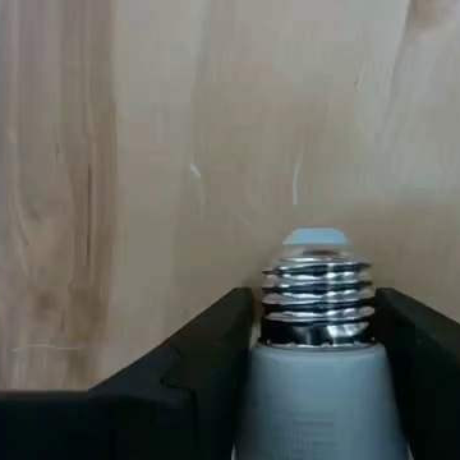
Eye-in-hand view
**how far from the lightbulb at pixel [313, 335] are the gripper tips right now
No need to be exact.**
It's 3 centimeters.

